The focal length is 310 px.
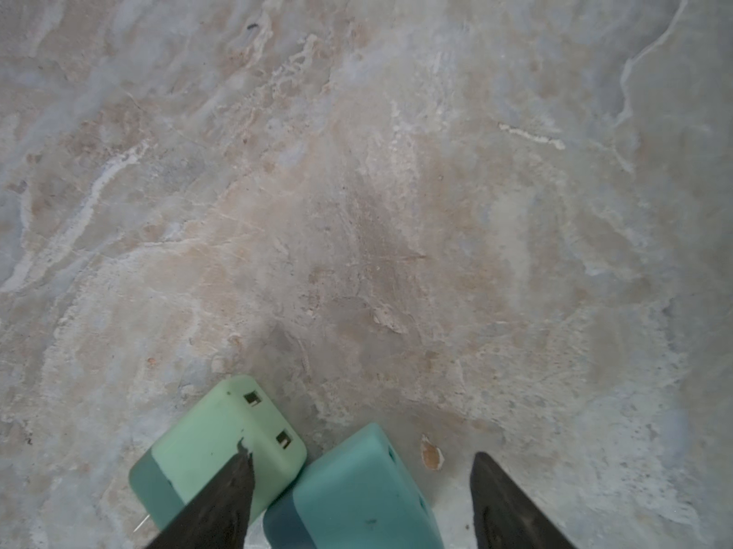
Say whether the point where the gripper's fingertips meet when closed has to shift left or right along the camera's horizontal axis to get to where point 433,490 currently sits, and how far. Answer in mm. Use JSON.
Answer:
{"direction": "right", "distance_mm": 31}

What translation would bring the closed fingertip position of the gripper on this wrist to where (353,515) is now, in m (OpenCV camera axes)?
(0.001, 0.014, 0.001)

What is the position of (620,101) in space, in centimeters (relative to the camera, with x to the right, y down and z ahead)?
(10.3, -6.5, 13.5)

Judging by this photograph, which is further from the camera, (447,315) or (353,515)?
(447,315)

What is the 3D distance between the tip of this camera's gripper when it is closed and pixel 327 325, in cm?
5.3

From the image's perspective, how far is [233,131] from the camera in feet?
0.472

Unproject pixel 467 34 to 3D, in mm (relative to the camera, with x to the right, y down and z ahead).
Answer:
(44, -98, 144)

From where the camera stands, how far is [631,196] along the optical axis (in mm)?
129

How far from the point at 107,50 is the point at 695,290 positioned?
0.277m

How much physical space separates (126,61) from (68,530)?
8.00 inches

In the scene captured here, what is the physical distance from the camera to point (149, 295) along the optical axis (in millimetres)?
134

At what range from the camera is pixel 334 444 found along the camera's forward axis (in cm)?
11.9

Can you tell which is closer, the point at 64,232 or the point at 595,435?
the point at 595,435

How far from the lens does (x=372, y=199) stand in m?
0.135

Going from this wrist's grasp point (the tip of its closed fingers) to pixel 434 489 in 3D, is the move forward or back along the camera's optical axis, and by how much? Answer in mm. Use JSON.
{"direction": "forward", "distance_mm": 24}

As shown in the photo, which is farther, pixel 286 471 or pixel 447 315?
pixel 447 315

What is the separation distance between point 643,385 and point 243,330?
158 millimetres

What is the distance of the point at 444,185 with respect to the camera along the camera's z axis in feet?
0.440

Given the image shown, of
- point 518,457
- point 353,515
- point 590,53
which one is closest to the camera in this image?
point 353,515

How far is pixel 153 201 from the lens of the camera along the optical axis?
141 millimetres

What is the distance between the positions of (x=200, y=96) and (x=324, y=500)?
0.168 m

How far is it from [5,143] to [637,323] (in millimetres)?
295

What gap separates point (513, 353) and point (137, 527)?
0.168 m

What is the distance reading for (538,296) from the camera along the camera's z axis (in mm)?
125

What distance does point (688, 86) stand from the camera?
5.30 inches

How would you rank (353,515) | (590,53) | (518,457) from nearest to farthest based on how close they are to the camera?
(353,515), (518,457), (590,53)

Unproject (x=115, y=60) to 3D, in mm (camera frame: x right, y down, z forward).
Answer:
(-124, -98, 154)
